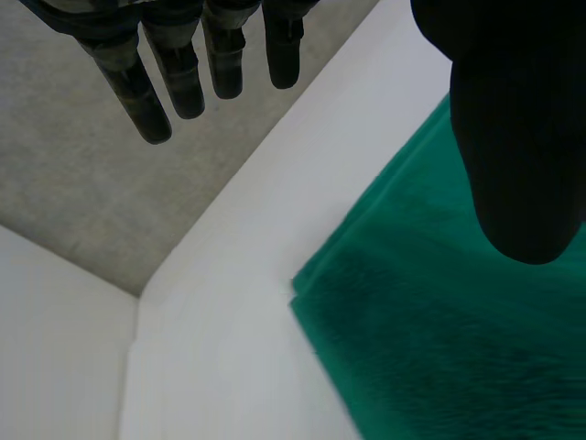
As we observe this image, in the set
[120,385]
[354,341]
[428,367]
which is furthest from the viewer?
[120,385]

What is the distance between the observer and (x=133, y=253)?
2.132ft

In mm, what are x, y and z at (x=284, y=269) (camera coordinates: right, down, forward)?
(-9, 42, 325)

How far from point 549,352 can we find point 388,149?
0.695 feet

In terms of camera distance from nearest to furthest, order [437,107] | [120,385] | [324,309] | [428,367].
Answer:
[428,367] < [324,309] < [437,107] < [120,385]

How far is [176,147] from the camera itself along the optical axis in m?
0.620

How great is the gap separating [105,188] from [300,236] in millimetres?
423

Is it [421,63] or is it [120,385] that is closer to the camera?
[421,63]

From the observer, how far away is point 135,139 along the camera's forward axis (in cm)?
59.5

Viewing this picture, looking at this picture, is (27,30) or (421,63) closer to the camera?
(421,63)

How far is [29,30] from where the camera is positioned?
50.7cm

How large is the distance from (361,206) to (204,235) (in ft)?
1.146

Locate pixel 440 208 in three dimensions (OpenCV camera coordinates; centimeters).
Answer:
(9.2, -0.9, 22.5)

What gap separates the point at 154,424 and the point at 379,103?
392mm

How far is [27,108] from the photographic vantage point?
0.533m

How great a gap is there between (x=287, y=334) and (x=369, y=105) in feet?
0.888

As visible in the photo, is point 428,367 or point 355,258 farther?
point 355,258

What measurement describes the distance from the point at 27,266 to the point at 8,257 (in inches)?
1.05

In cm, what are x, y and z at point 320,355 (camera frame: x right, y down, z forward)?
(1.7, 8.5, 23.0)

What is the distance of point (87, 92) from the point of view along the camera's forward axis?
55.2cm

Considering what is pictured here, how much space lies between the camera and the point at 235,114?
25.05 inches

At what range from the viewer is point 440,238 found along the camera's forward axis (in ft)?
0.698

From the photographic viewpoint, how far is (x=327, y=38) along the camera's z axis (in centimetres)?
65.0
